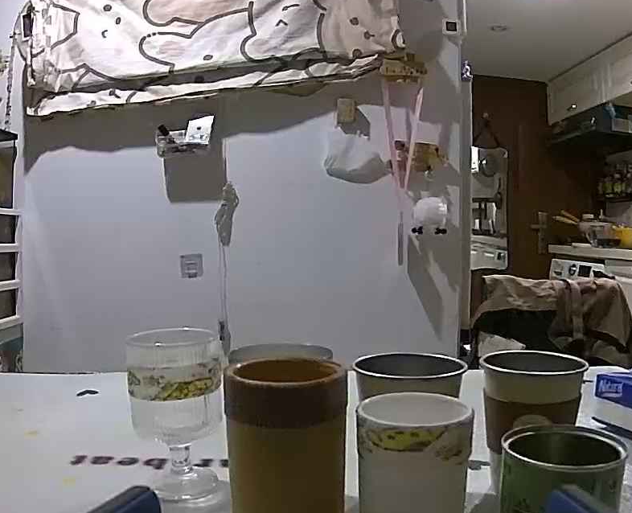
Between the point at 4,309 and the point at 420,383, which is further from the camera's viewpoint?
the point at 4,309

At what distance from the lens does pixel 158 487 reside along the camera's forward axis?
43.7cm

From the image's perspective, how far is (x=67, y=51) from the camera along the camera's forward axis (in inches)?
54.23

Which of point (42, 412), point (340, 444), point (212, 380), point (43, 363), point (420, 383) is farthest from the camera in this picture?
point (43, 363)

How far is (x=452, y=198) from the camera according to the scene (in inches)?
56.09

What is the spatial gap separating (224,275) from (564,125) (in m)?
2.614

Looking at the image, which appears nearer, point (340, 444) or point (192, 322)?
point (340, 444)

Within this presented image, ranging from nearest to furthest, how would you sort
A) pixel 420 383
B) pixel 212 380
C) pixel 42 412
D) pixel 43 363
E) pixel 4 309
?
pixel 420 383, pixel 212 380, pixel 42 412, pixel 4 309, pixel 43 363

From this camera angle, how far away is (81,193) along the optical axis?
142.7 centimetres

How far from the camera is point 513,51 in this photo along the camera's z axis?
2985mm

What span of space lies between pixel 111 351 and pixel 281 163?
2.052ft

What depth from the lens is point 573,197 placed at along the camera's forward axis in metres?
3.497

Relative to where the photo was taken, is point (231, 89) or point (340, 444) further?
point (231, 89)

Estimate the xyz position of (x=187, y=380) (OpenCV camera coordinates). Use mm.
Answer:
(-92, 86, 413)

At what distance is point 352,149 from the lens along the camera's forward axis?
1.425 meters

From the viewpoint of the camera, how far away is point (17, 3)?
4.626ft

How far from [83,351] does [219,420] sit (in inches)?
44.51

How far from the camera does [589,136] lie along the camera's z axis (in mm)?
3052

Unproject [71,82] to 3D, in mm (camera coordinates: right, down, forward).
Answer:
(-609, -450, 1375)

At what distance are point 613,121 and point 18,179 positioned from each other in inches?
107.20

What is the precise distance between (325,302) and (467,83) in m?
0.659

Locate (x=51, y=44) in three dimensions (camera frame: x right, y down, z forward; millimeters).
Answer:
(-677, -561, 1372)

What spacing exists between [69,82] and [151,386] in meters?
1.213
